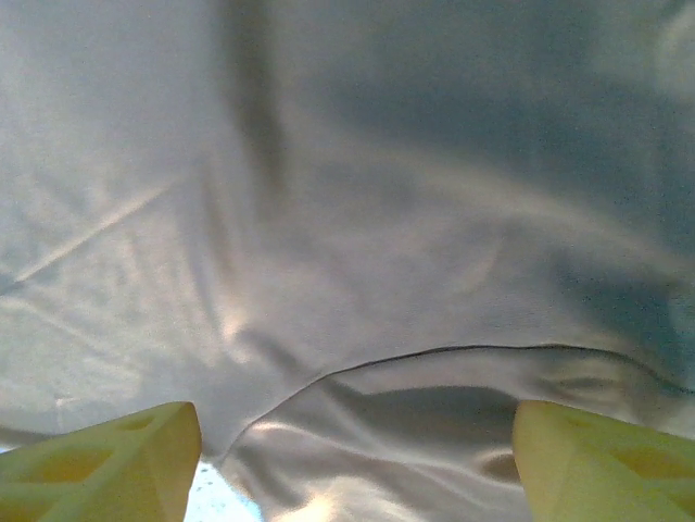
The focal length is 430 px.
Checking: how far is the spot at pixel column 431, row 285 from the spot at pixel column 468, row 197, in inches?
1.0 in
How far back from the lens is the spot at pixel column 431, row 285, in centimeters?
10.6 cm
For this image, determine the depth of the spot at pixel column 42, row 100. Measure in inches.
5.5 in
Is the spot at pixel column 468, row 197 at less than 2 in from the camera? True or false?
False
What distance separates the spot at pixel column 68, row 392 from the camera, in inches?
9.6 in
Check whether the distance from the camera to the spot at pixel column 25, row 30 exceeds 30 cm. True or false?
False
